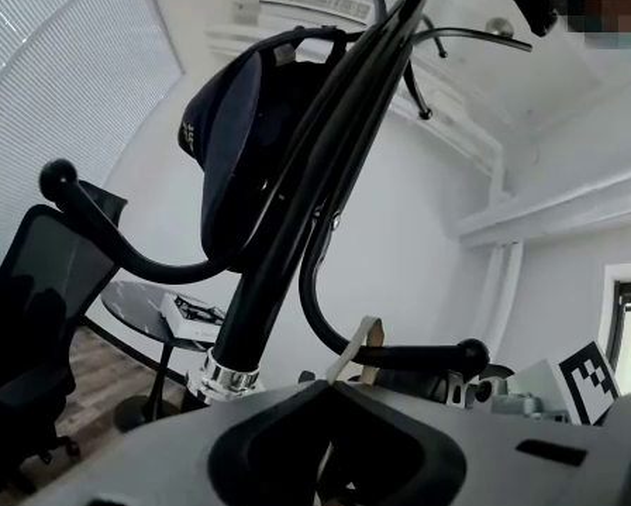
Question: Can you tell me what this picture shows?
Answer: It shows a tilted, low view of a black coat stand with a dark item hanging on it, in a pale room with an office chair and a small round table.

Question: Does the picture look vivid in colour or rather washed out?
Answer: It looks rather washed out, with mostly grey, black and white tones.

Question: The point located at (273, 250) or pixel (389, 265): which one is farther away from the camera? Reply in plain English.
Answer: Between the point located at (273, 250) and pixel (389, 265), the greater distance from the camera belongs to pixel (389, 265).

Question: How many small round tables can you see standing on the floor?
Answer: Just one.

